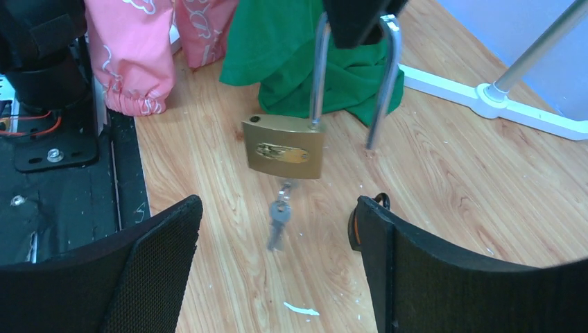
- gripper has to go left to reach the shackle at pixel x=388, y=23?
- No
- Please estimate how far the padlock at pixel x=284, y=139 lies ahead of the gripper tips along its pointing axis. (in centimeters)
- 6.1 centimeters
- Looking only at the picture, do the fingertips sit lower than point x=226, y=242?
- No
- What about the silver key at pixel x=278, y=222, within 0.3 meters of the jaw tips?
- Yes
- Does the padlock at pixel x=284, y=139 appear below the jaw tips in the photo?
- No
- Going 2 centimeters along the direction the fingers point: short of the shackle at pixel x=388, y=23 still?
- Yes
